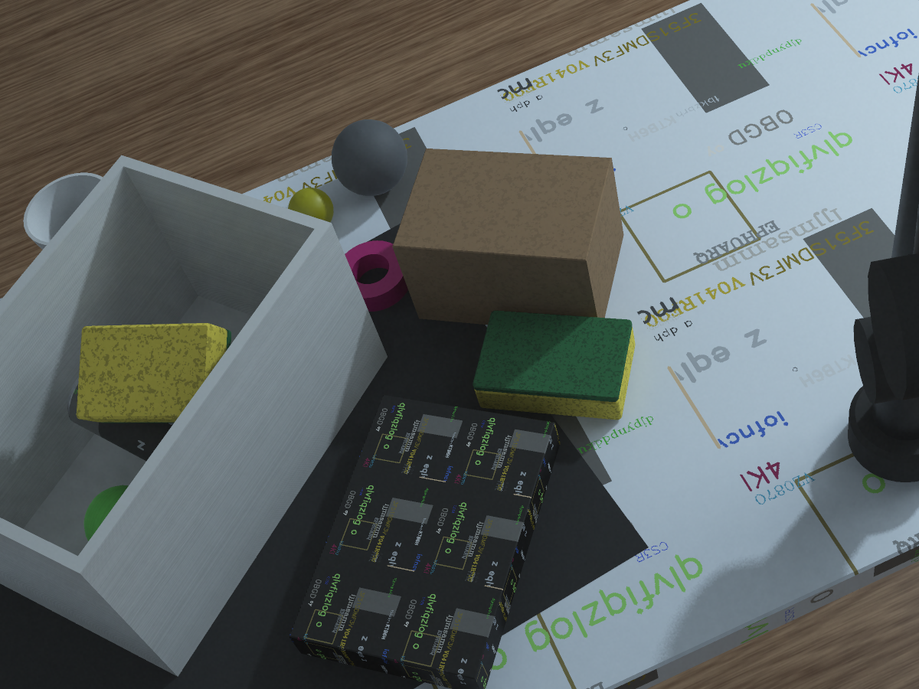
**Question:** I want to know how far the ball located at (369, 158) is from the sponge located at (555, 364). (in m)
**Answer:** 0.265

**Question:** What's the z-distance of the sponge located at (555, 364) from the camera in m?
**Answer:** 1.042

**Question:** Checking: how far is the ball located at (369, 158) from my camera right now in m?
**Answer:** 1.173

